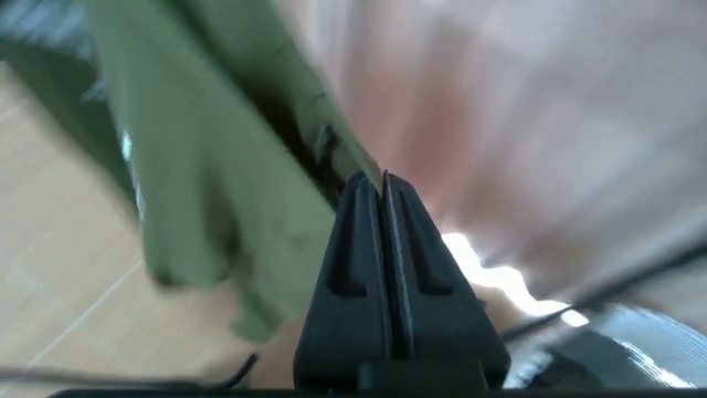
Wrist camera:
Please determine whether the surface at (18, 370) is closer to the camera than the surface at (73, 211).
Answer:
yes
Please determine whether the surface at (54, 165) is closer to the camera than the surface at (172, 339).
Answer:
no
How far back from the lens is the surface at (48, 245)? I need it in millimetres. No need to be exact.
Answer:
Looks like 1020 mm.
Does the surface at (465, 255) sit beyond the 900 mm mark from the camera?
Answer:
yes
Can you tell how far the surface at (76, 252) is from the camera? I need it in millimetres. No need to be exact.
Answer:
1016 mm, roughly.
Now find how far the surface at (54, 165) is from the surface at (18, 370). I need it in millimetres. No need to be exact.
Answer:
Looks like 606 mm.
